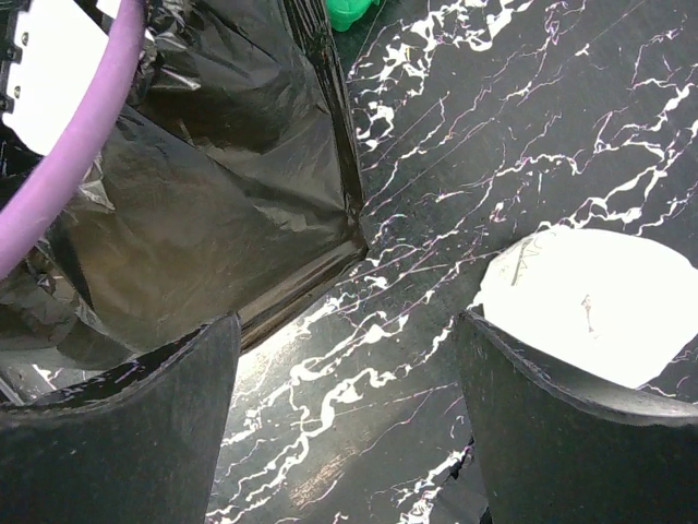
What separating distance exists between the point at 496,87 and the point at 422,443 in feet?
1.12

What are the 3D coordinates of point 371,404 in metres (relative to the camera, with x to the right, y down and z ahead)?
(0.017, 0.129, 0.401)

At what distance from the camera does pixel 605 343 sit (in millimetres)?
316

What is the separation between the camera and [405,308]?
0.40 metres

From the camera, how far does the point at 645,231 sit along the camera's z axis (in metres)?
0.41

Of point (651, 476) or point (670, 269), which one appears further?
point (670, 269)

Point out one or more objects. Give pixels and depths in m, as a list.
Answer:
- bench (567,119): 0.397 m
- white roll (589,290): 0.308 m

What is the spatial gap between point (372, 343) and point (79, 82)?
0.30 m

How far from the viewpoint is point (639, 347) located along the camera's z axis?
0.32 meters

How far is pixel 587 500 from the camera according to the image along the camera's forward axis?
2.71 inches

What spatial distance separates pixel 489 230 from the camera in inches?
15.68

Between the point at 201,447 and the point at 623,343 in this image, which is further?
the point at 623,343

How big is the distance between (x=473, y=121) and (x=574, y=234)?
0.478ft

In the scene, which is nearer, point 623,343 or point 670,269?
point 670,269

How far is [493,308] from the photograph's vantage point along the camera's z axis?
1.219 feet

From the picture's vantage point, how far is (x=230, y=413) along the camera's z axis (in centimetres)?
39.2

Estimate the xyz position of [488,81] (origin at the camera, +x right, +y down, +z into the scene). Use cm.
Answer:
(12.4, -17.0, 38.9)

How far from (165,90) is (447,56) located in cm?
30.3
